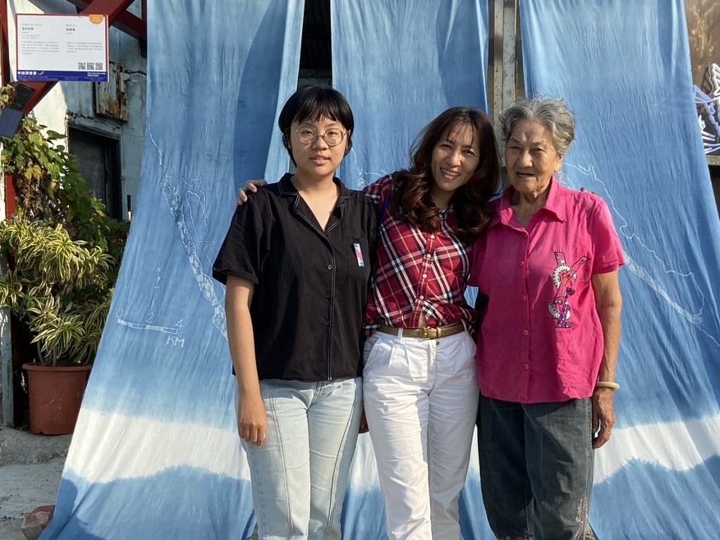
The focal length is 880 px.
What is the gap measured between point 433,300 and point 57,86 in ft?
14.2

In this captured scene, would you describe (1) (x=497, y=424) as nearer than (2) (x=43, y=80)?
Yes

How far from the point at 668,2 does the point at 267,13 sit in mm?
1965

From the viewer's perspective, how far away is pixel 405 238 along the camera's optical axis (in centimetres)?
277

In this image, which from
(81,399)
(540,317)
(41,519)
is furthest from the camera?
(81,399)

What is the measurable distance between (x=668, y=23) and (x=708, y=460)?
2072 millimetres

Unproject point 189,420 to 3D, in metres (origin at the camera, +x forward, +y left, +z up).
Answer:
(4.13, 0.80, -0.71)

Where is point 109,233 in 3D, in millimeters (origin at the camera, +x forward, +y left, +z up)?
(5349, 1498, 217)

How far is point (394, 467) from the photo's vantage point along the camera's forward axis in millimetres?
2673

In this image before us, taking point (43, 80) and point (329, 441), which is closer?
point (329, 441)

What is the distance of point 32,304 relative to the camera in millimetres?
4836

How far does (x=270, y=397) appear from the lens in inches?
107

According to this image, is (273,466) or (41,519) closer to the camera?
(273,466)

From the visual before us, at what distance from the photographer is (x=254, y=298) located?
2.74 meters

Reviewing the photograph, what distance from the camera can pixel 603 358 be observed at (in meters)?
2.74

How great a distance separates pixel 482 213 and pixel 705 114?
366 cm

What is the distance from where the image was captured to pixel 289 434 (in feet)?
8.86

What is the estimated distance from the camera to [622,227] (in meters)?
4.08

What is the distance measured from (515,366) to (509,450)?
12.4 inches

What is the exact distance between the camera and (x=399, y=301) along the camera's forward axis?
2.72 metres

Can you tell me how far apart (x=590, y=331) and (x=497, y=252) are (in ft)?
1.26

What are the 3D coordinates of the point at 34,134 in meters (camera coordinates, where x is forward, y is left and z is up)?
(5.11, 1.85, 0.77)

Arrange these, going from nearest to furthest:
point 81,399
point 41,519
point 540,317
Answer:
1. point 540,317
2. point 41,519
3. point 81,399
